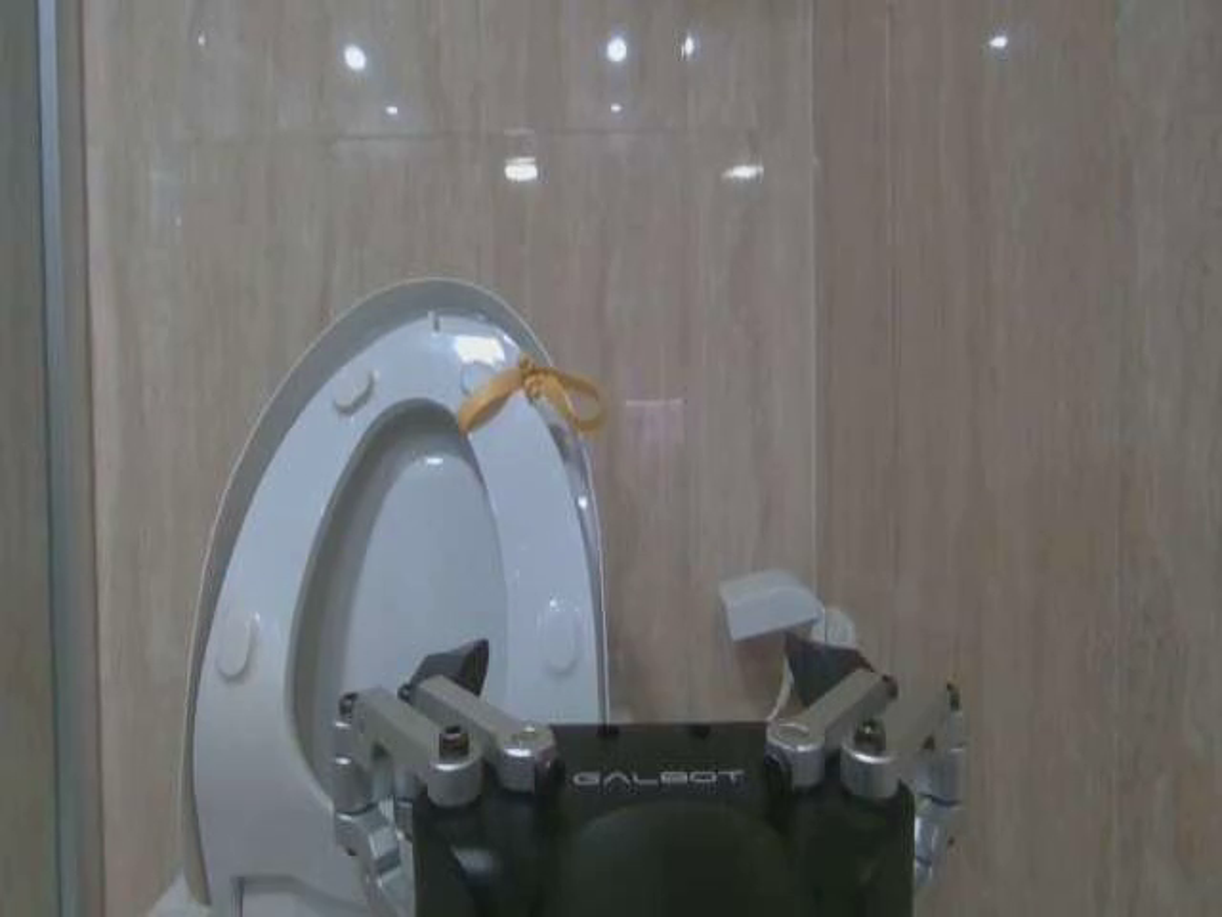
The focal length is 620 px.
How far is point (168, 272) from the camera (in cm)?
90.9
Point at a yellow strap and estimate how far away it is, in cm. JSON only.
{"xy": [537, 381], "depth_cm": 61.4}
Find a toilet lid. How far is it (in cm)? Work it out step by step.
Pixel: (384, 535)
Endpoints: (201, 590), (600, 590)
Size in the image = 600 - 201 = 399 px
True size ~ 38.8 cm
Depth = focal length * true size / size in the image = 620 * 38.8 / 399 = 60.3 cm
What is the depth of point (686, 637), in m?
0.901
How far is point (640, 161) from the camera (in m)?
0.906
